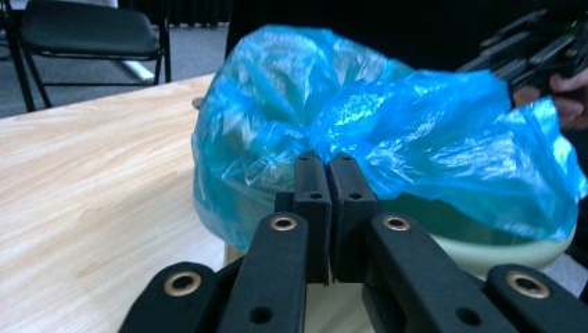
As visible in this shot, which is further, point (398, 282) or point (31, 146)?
point (31, 146)

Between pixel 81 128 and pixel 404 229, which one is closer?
pixel 404 229

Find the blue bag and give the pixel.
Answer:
(388, 132)

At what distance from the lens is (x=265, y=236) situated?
68 mm

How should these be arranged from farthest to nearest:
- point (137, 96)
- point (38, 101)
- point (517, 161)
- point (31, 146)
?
1. point (38, 101)
2. point (137, 96)
3. point (31, 146)
4. point (517, 161)

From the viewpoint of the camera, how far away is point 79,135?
1.227 ft

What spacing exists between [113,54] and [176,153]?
2.522ft

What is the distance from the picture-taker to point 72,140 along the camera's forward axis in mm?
364

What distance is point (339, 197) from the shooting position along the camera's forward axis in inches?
3.21

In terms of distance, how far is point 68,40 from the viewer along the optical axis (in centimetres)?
88.5

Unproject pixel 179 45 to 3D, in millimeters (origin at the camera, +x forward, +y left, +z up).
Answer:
(2088, 789, 847)

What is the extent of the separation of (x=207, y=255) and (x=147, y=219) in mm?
75

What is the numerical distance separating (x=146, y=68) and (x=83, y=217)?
1565mm

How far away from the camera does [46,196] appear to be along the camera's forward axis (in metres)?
0.30

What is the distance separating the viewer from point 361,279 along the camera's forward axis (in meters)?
0.08

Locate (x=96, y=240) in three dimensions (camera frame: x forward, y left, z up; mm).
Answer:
(280, 184, -70)

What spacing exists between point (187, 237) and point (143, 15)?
1212 millimetres

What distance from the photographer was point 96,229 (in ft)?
0.94
